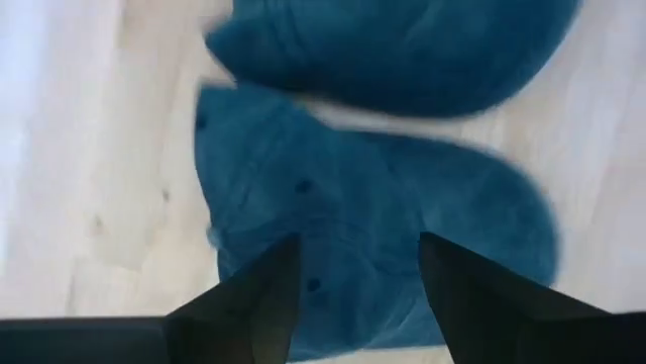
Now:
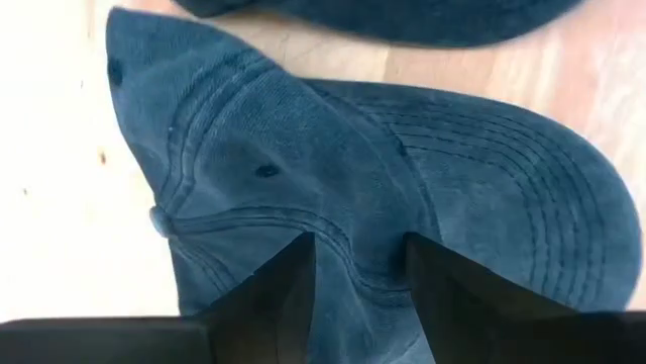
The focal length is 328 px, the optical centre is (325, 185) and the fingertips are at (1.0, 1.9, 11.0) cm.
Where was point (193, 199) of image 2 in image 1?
[244, 214]
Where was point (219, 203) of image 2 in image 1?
[264, 216]
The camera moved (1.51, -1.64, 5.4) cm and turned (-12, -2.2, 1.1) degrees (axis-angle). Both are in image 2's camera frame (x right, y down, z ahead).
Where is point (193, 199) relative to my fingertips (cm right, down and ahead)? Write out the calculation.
Same point in image 1: (244, 214)
Lens distortion: small
With the camera's turn undone = (244, 214) rotated by (12, 2.2, -1.1) degrees = (257, 147)
Disparity in x = 257 − 193 = 64 px
Pixels from centre = 257 − 325 = -68 px
Depth = (focal length × move right − pixels from centre × move ahead) / disparity = (328 × 1.51 − (-68) × 5.4) / 64 = (495.28 − (-367.2)) / 64 = 862.48 / 64 = 13.5 cm
Right of the camera = (x − centre x) × depth / focal length = (193 − 325) × 13.5 / 328 = -5.4 cm
Down from the camera = (y − centre y) × depth / focal length = (199 − 185) × 13.5 / 328 = 0.6 cm
From the fingertips = (right, down, depth) − fingertips = (-5.4, 0.6, 13.5) − (1.0, 1.9, 11.0) = (-6.4, -1.3, 2.5) cm
Between the fingers? no
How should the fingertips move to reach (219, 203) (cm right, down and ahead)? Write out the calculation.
Same point in image 1: (264, 216)
Lens distortion: small
With the camera's turn undone = (264, 216) rotated by (12, 2.2, -1.1) degrees = (277, 148)
Disparity in x = 277 − 219 = 58 px
Pixels from centre = 277 − 325 = -48 px
Depth = (focal length × move right − pixels from centre × move ahead) / disparity = (328 × 1.51 − (-48) × 5.4) / 58 = (495.28 − (-259.2)) / 58 = 754.48 / 58 = 13.0 cm
Right of the camera = (x − centre x) × depth / focal length = (219 − 325) × 13.0 / 328 = -4.2 cm
Down from the camera = (y − centre y) × depth / focal length = (203 − 185) × 13.0 / 328 = 0.7 cm
From the fingertips = (right, down, depth) − fingertips = (-4.2, 0.7, 13.0) − (1.0, 1.9, 11.0) = (-5.2, -1.2, 2.0) cm
Between the fingers? no
